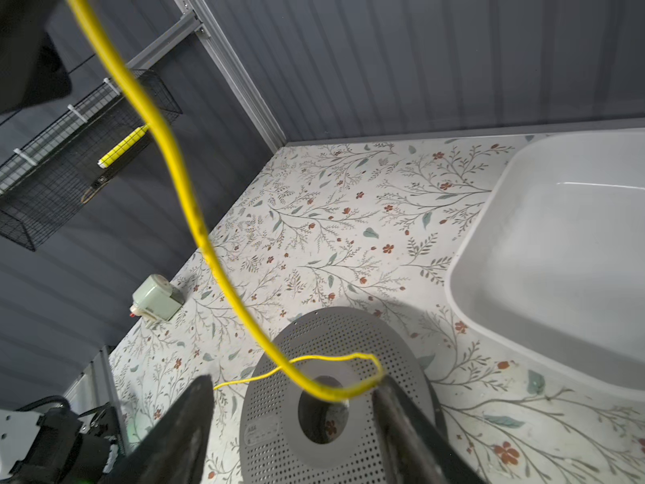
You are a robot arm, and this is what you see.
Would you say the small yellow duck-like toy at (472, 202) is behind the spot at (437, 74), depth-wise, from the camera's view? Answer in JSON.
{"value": null}
Find a grey spool and give the pixel. Answer in JSON.
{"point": [403, 348]}
Estimate depth: the spot at (490, 410). (in cm) No need to be exact. Answer in JSON.
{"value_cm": 27}
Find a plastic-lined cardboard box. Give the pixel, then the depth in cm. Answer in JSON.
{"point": null, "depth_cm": null}
